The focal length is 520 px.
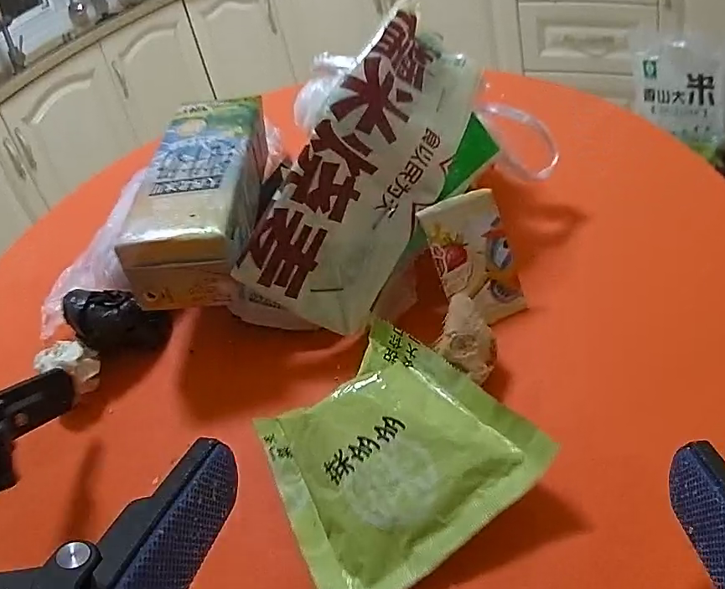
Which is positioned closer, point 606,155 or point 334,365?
point 334,365

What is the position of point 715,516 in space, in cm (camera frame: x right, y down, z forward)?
(6.4, 4.3, 7.3)

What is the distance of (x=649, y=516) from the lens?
11.0 cm

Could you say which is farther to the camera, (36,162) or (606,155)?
(36,162)

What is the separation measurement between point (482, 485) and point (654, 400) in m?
0.061

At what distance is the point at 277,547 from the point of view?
13.6cm

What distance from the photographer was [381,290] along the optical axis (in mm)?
191

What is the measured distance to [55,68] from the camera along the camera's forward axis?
3.783 feet

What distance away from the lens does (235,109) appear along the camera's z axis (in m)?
0.228

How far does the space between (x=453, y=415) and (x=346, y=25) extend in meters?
1.483

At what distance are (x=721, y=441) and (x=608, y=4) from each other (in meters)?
1.282

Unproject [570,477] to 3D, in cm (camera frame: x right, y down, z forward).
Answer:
(5.5, 5.1, 12.6)

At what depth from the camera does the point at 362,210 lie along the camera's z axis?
183 millimetres

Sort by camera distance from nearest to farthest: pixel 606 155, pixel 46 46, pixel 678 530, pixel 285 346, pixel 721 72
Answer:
pixel 678 530 → pixel 285 346 → pixel 606 155 → pixel 721 72 → pixel 46 46

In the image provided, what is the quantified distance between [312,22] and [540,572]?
157.7 cm

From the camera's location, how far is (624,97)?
1.175 m

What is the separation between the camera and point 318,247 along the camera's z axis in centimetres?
18.6

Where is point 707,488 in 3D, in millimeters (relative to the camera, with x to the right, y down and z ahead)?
(64, 38, 78)

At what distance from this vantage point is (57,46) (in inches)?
53.67

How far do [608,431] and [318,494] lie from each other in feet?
0.275

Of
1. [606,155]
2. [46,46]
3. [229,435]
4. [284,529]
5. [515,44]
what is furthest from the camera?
[46,46]

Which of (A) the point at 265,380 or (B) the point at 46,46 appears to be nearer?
(A) the point at 265,380

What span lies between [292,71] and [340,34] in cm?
22.3
